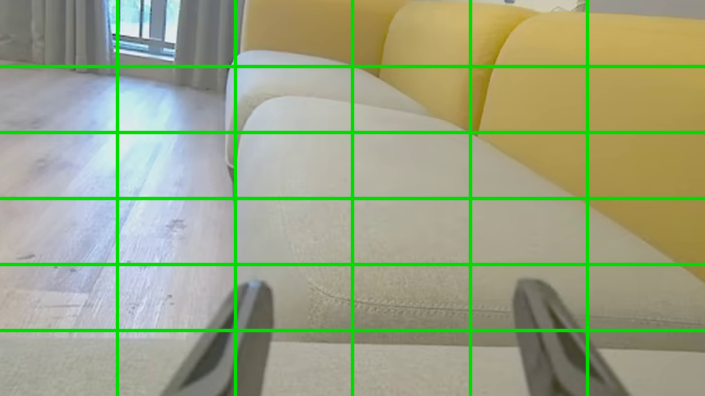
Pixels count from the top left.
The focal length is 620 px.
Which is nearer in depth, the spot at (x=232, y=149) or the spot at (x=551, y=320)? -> the spot at (x=551, y=320)
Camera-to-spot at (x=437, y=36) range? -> 2.05 m
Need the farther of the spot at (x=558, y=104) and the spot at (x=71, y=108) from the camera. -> the spot at (x=71, y=108)
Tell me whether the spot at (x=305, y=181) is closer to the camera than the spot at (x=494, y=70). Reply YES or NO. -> YES
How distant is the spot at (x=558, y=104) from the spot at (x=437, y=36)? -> 0.86 m
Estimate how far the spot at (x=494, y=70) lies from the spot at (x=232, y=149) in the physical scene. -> 0.74 m
